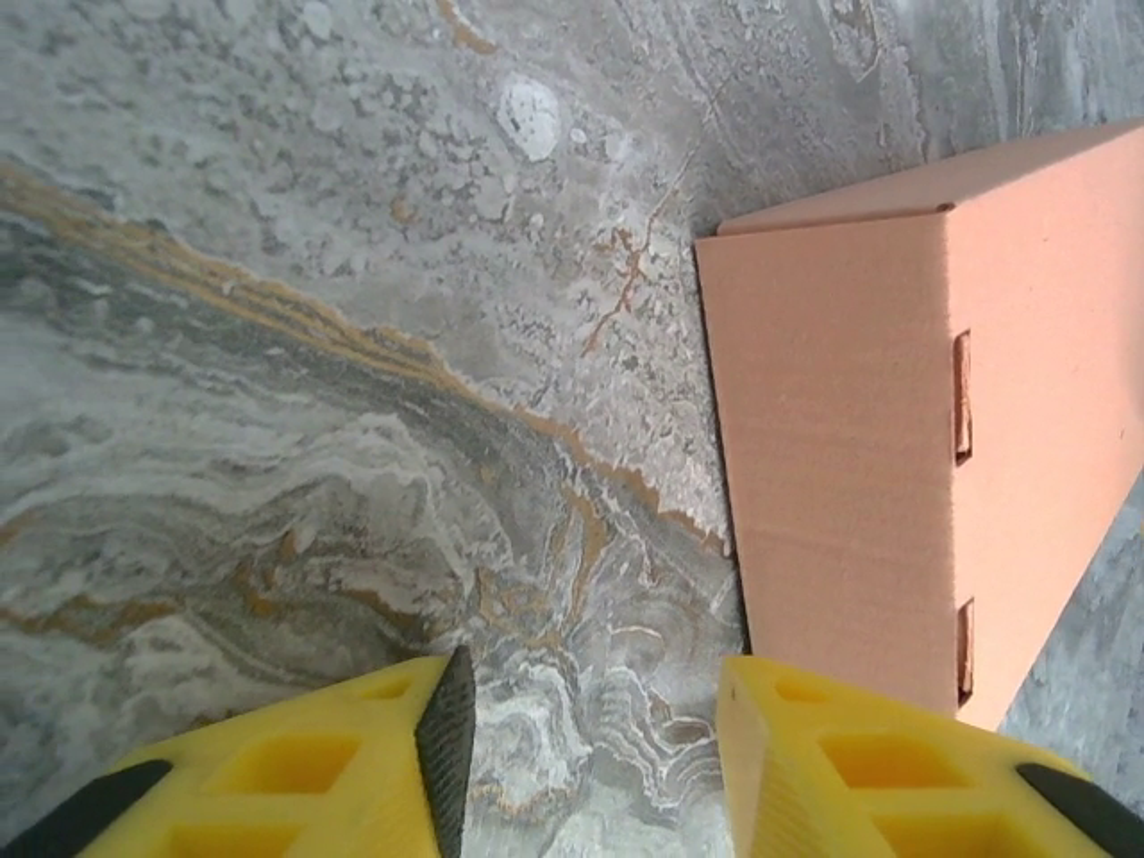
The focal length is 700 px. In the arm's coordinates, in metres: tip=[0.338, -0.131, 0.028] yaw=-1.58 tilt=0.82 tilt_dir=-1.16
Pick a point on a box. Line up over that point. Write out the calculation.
Box: pixel (926, 329)
Spot straight below the gripper: (513, 653)
Gap right in the image ≈ 0.044 m
Gap up in the image ≈ 0.047 m
Image right, in the arm's axes = (cos(yaw), sin(yaw)) = (cos(-1.58), sin(-1.58)) = (-0.009, -1.000)
Image up, in the arm's axes = (-sin(yaw), cos(yaw)) = (1.000, -0.009)
Move = gap right × image right + gap up × image up = 0.044 × (-0.009, -1.000) + 0.047 × (1.000, -0.009) = (0.047, -0.044) m
Goal = tip + move = (0.338, -0.131) + (0.047, -0.044) = (0.385, -0.175) m
Distance to move = √(0.047² + (-0.044)²) = 0.064 m
Lined up before the move (within 0.02 m)? 0.064 ≥ 0.02, so no
